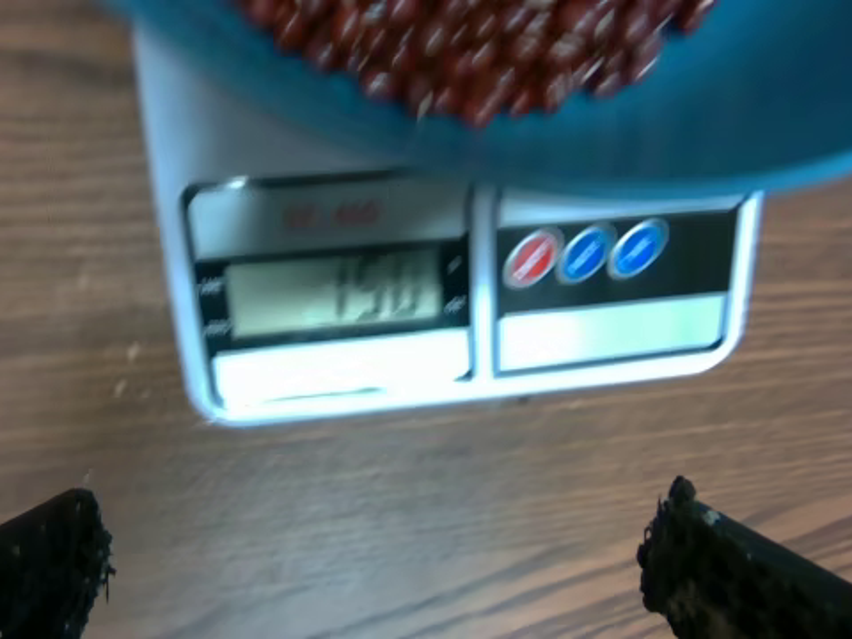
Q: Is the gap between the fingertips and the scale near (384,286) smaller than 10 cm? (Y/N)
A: Y
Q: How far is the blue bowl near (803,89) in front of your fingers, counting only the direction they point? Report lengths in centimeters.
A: It's 2.2 cm.
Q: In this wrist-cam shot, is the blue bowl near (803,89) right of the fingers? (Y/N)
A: Y
